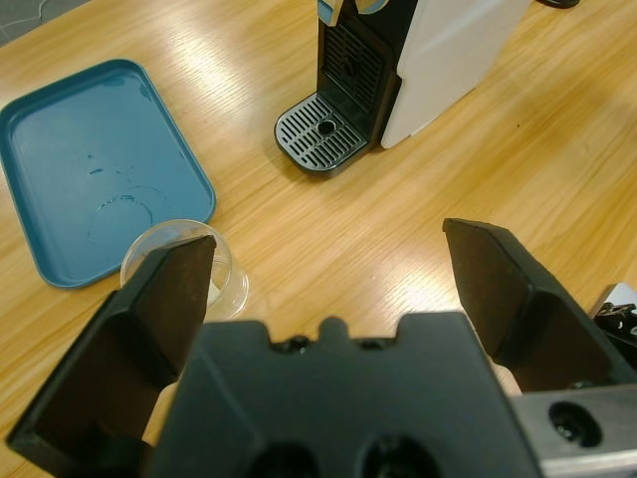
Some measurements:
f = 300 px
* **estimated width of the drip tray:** 84 millimetres
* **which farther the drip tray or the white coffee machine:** The drip tray
